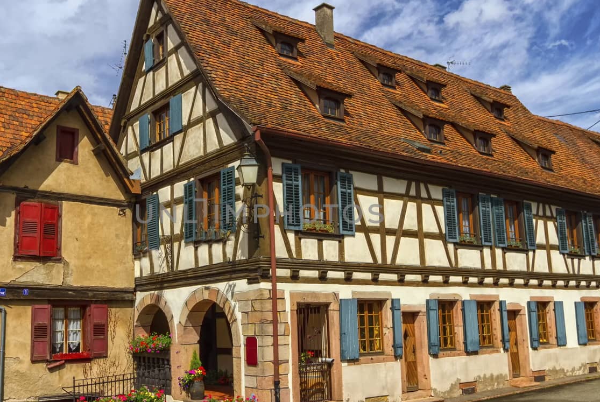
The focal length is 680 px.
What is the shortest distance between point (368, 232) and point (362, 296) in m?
1.48

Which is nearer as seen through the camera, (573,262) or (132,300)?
(132,300)

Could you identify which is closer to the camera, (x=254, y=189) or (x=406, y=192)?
(x=254, y=189)

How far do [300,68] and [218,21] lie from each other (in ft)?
8.34

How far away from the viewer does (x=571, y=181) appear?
74.4 ft

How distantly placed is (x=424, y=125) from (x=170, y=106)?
6893 mm

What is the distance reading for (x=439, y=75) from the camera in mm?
24490

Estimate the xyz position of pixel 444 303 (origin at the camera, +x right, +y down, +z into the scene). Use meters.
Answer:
(3.66, 2.62, 17.51)

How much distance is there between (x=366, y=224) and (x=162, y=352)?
603 cm

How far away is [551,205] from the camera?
70.1 ft

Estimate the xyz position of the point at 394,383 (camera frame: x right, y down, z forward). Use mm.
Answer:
(2152, 4174, 15565)

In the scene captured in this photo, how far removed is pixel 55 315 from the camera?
16.8 m

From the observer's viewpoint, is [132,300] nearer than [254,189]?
No

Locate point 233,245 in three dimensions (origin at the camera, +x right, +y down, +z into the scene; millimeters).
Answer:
(-1435, 947, 14481)

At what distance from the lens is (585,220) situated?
22.7m

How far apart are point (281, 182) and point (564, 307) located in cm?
1147

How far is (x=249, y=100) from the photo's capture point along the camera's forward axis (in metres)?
14.9

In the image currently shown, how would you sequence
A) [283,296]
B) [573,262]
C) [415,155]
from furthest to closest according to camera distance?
[573,262]
[415,155]
[283,296]

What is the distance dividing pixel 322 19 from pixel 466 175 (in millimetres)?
7107

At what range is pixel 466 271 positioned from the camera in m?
17.8

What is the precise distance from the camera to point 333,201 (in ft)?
49.9

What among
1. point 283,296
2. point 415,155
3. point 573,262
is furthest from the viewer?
point 573,262

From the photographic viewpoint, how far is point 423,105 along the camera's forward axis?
20.7 meters
